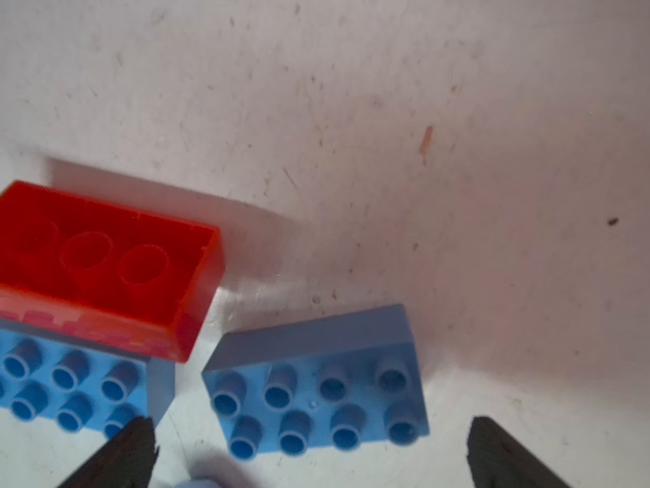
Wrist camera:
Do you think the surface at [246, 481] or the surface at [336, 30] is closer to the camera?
The surface at [336, 30]
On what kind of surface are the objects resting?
A pale, scuffed surface with small marks and specks
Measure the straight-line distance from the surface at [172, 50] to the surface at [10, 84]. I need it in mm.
Around 52 millimetres
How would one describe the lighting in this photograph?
Rather dim and uneven, with soft shadows
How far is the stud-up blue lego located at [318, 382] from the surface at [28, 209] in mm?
Around 93 millimetres
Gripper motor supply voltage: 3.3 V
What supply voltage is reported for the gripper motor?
The reported gripper motor supply voltage is 3.3 V.
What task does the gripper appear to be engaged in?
Approaching toy building bricks, possibly to grasp one
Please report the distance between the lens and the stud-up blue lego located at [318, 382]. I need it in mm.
Around 95 millimetres
